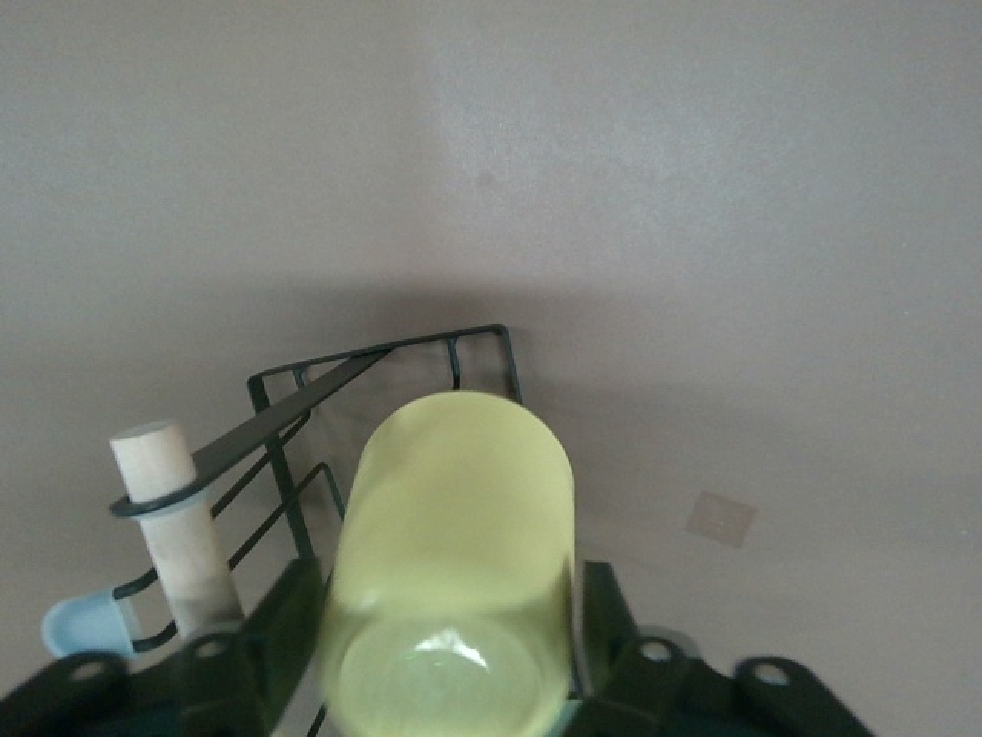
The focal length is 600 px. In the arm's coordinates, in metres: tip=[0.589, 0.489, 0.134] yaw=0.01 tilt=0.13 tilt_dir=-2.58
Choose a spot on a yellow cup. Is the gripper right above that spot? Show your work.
Yellow cup: pixel (451, 507)
Going straight down, the gripper lands at: (455, 587)
Offset right in the picture ~ 0.000 m
Offset up in the picture ~ 0.026 m
Picture right, in the arm's axes = (cos(yaw), sin(yaw)) = (cos(0.01), sin(0.01)) = (1.000, 0.010)
Picture up, in the arm's axes = (-sin(yaw), cos(yaw)) = (-0.010, 1.000)
Move = offset right * picture right + offset up * picture up = 0.000 * (1.000, 0.010) + 0.026 * (-0.010, 1.000) = (0.000, 0.026) m
Goal = tip + move = (0.589, 0.489) + (0.000, 0.026) = (0.589, 0.515) m
Length of the move = sqrt(0.000**2 + 0.026**2) = 0.026 m
Lined up (within 0.02 m)? 0.026 >= 0.02, so no
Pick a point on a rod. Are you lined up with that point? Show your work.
Rod: pixel (191, 559)
Going straight down, the gripper lands at: (455, 587)
Offset right in the picture ~ -0.052 m
Offset up in the picture ~ 0.026 m
Picture right, in the arm's axes = (cos(yaw), sin(yaw)) = (cos(0.01), sin(0.01)) = (1.000, 0.010)
Picture up, in the arm's axes = (-sin(yaw), cos(yaw)) = (-0.010, 1.000)
Move = offset right * picture right + offset up * picture up = -0.052 * (1.000, 0.010) + 0.026 * (-0.010, 1.000) = (-0.052, 0.025) m
Goal = tip + move = (0.589, 0.489) + (-0.052, 0.025) = (0.537, 0.514) m
Length of the move = sqrt((-0.052)**2 + 0.025**2) = 0.058 m
Lined up (within 0.02 m)? 0.058 >= 0.02, so no
